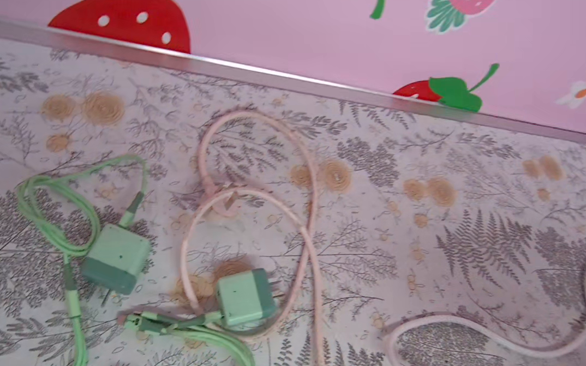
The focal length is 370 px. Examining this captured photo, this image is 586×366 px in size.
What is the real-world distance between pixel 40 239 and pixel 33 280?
3.4 centimetres

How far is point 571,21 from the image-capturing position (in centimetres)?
45.7

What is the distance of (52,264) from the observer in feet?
1.01

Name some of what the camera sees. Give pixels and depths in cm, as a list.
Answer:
- green plug (246, 300): 31.4 cm

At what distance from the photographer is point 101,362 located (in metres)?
0.28

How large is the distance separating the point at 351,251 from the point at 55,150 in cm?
30.7

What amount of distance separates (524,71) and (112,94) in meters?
0.52

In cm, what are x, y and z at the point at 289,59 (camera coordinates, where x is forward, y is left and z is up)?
(46.9, 0.5, 14.0)

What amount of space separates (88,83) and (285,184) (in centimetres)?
22.8

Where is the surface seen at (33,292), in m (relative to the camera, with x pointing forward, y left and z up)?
(0.294, 0.213, -0.085)

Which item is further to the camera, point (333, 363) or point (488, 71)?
point (488, 71)

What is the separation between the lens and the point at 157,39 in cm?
43.4

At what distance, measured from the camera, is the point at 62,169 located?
347mm

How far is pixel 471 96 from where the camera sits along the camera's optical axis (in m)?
0.54

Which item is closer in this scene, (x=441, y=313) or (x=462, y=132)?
(x=441, y=313)

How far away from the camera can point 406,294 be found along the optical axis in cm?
38.8

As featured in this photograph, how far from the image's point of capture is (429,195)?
1.500 feet

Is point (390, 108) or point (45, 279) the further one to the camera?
point (390, 108)
